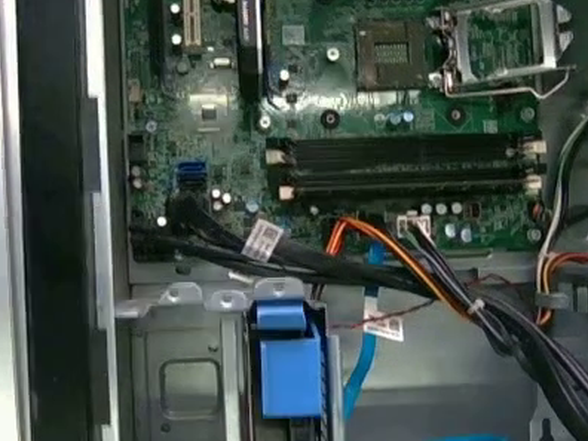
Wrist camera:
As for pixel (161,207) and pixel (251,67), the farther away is pixel (161,207).
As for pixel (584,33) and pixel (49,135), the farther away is pixel (584,33).
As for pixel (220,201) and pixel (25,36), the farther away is pixel (220,201).
